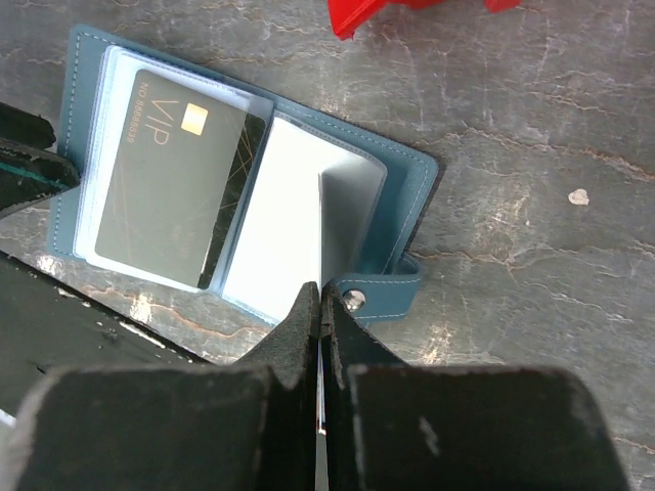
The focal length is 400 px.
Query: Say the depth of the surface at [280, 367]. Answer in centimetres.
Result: ~7.8 cm
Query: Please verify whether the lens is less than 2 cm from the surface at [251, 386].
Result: no
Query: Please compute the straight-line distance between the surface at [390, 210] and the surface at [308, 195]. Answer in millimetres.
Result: ~36 mm
